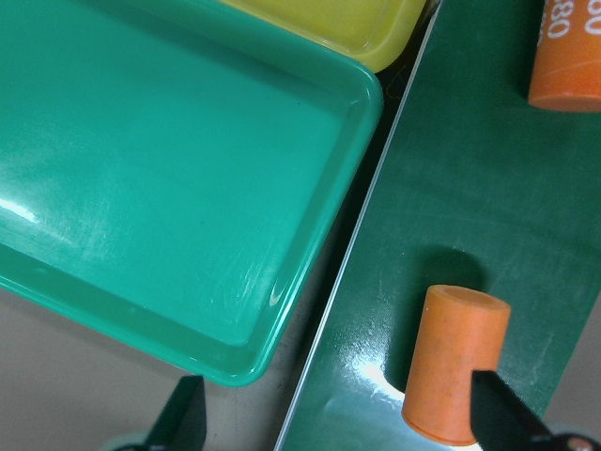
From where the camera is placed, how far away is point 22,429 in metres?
0.363

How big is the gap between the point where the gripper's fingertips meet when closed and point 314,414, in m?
0.138

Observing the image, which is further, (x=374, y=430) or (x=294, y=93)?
(x=294, y=93)

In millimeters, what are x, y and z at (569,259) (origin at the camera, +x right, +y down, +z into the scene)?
(160, 20, 260)

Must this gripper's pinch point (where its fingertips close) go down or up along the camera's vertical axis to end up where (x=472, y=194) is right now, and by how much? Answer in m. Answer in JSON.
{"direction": "up", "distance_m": 0.076}

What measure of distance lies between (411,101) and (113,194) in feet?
0.749

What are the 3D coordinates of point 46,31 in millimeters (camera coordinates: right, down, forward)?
(-188, -143, 320)

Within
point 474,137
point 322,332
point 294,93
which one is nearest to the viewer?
point 474,137

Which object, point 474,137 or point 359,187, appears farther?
point 359,187

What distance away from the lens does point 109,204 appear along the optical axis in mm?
335

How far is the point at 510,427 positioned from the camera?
116 millimetres

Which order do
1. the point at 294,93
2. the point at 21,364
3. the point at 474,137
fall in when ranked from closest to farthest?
the point at 474,137 < the point at 294,93 < the point at 21,364

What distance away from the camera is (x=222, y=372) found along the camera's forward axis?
1.074ft

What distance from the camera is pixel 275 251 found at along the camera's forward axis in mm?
334

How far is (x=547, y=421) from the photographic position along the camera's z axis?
0.344 meters

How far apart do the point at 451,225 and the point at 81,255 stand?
0.275m

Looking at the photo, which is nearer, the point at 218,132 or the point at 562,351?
the point at 562,351

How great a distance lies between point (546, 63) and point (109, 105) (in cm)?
28.7

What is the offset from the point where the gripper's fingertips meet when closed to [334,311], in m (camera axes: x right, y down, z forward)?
(0.009, -0.004, 0.113)

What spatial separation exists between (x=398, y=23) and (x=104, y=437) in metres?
0.391

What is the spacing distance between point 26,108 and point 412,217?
0.294 metres

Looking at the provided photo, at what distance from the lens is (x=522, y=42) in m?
0.247

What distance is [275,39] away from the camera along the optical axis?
0.288 meters

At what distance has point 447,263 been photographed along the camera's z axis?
10.47 inches

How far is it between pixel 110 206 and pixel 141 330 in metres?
0.098

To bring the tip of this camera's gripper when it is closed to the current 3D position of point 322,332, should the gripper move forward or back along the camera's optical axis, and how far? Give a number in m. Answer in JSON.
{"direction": "forward", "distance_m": 0.117}

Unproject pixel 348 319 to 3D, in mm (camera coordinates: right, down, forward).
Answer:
(29, 59, 274)
